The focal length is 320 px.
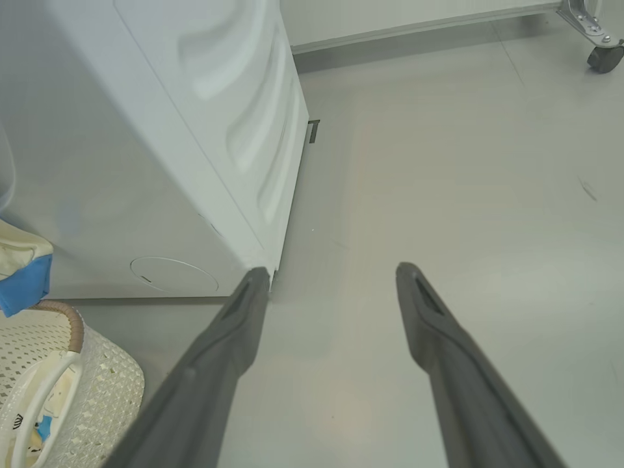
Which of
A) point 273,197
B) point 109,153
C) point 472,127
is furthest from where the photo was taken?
point 472,127

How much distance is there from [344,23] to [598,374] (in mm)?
790

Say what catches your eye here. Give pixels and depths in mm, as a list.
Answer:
- caster (604, 57): 557 mm
- basket (108, 383): 366 mm
- white washing machine (179, 130): 278 mm

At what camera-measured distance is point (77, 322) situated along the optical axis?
349 millimetres

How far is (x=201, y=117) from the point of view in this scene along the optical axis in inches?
12.19

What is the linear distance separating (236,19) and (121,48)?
8.15 inches

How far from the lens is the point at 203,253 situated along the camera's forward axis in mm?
366

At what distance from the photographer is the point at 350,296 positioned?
1.445ft

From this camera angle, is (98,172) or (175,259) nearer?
(98,172)

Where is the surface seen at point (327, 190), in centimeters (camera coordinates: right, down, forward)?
(2.9, -7.9, 57.4)

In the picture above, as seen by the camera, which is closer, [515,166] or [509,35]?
[515,166]

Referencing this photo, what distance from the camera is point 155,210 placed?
0.308 metres

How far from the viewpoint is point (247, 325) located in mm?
85

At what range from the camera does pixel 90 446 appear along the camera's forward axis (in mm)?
334

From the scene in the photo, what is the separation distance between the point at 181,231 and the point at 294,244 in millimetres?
215

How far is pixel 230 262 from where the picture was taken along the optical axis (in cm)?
37.6

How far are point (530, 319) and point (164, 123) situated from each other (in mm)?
440

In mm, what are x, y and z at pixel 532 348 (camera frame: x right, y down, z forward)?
(254, 132, 345)
